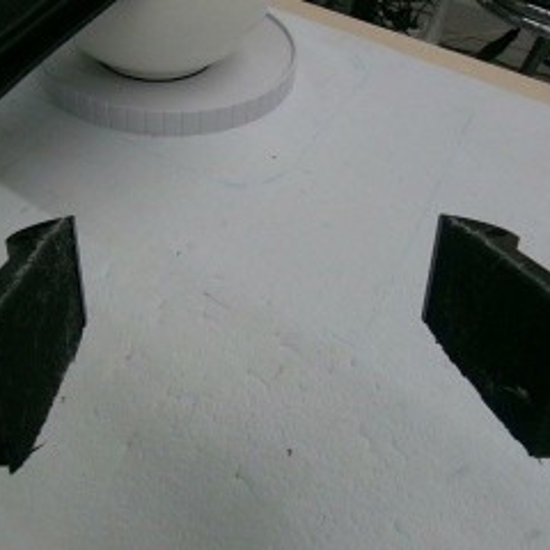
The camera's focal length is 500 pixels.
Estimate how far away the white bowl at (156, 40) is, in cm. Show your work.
Real size ≈ 8.5 cm
Edges: (79, 40), (241, 40)
Size in pixels = 241 - 79 = 162 px
Distance from the camera = focal length · real size / size in pixels = 500 · 8.5 / 162 = 26.2 cm
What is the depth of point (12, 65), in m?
0.17
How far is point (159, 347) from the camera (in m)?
0.19
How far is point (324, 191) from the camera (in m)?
0.26
